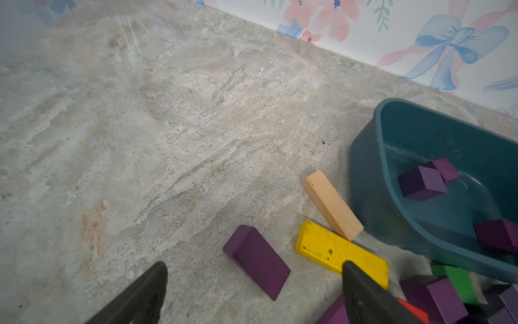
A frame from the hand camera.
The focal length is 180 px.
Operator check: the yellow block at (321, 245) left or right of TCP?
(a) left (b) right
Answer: b
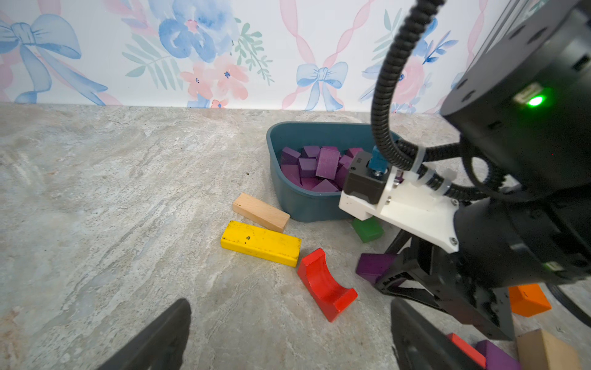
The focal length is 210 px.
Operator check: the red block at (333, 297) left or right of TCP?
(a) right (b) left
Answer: a
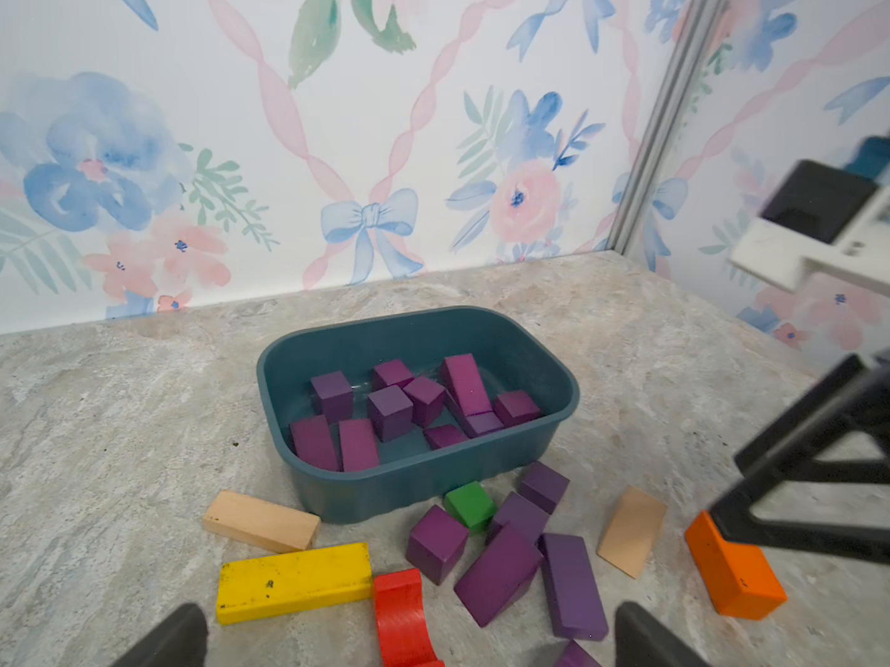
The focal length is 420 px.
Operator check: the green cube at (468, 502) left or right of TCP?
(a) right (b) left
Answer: a
